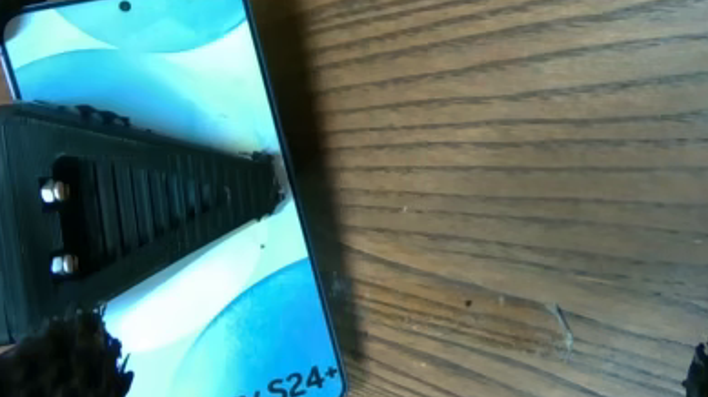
The sideways and vertical offset from the gripper's axis to the phone at <146, 51> is 9 cm left and 1 cm up.
In the gripper's forward direction, the gap from the tips to the phone at <146, 51> measures 11 cm.
